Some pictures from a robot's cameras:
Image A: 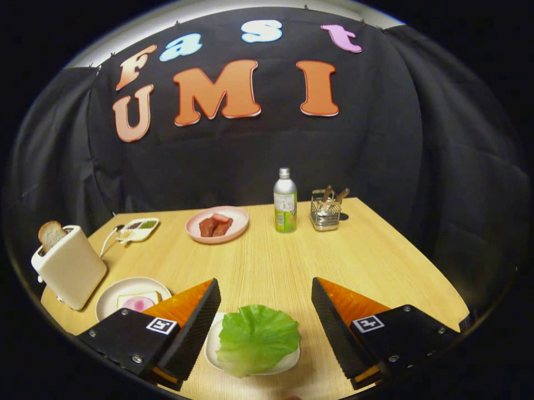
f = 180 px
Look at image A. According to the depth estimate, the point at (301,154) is seventy-one centimetres from the camera.
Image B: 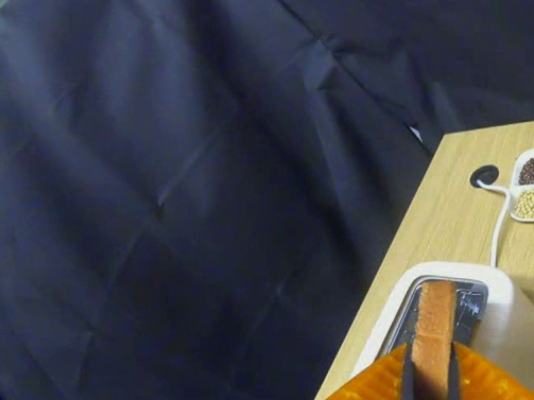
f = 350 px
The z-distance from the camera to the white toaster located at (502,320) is nineteen centimetres.
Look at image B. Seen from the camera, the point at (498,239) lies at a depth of forty-one centimetres.
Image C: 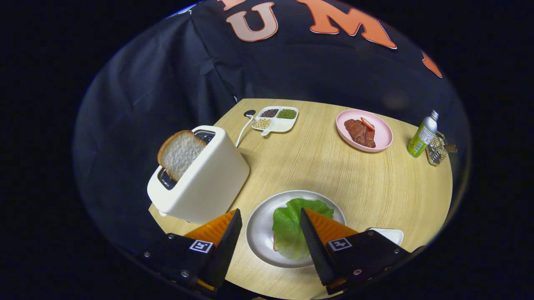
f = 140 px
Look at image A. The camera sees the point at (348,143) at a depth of sixty-seven centimetres.
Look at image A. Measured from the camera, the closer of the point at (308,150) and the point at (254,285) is the point at (254,285).
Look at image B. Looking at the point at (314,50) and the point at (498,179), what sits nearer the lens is the point at (498,179).
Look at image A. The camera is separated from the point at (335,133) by sixty-six centimetres.
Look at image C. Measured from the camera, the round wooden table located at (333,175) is thirty-one centimetres away.
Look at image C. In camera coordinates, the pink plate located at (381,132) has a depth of thirty-five centimetres.
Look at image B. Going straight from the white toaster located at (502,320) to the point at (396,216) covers eighty-three centimetres.
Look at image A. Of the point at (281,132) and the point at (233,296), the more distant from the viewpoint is the point at (281,132).
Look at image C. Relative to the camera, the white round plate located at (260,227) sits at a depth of twenty-five centimetres.
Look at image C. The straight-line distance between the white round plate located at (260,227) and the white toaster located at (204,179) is sixteen centimetres.
